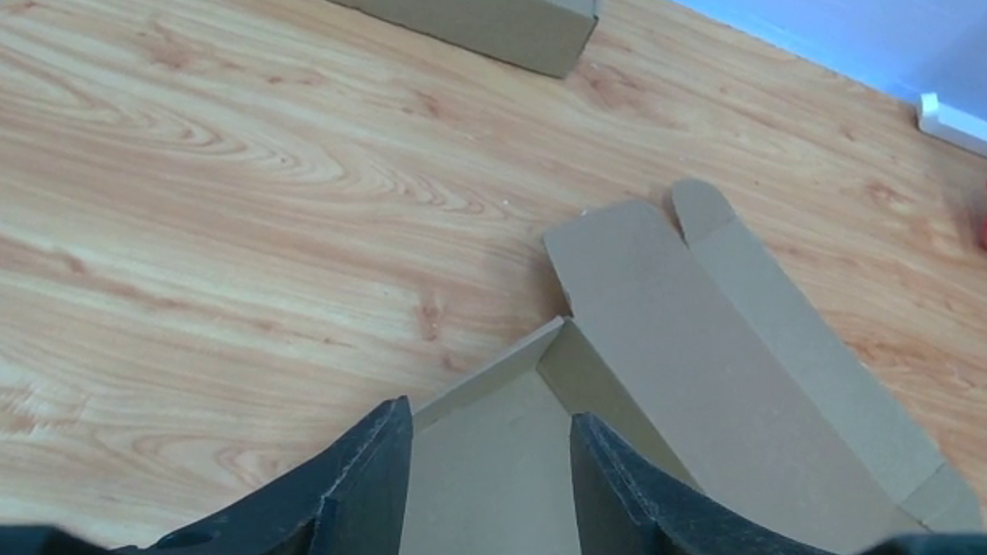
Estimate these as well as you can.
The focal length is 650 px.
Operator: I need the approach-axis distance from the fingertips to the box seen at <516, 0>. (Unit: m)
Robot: about 0.430 metres
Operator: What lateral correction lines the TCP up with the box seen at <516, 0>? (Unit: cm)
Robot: 1.0 centimetres right
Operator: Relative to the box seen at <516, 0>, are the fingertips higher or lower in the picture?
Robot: lower
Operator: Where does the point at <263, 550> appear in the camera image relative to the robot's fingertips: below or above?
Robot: below
